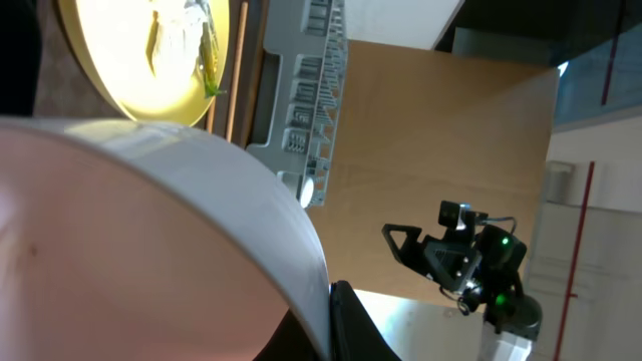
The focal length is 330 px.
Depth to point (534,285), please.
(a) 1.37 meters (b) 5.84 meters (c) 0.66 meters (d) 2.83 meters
d
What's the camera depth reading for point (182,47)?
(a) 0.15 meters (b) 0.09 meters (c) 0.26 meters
c
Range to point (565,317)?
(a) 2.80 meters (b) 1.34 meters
a
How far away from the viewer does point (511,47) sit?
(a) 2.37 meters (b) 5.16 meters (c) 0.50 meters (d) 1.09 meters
d
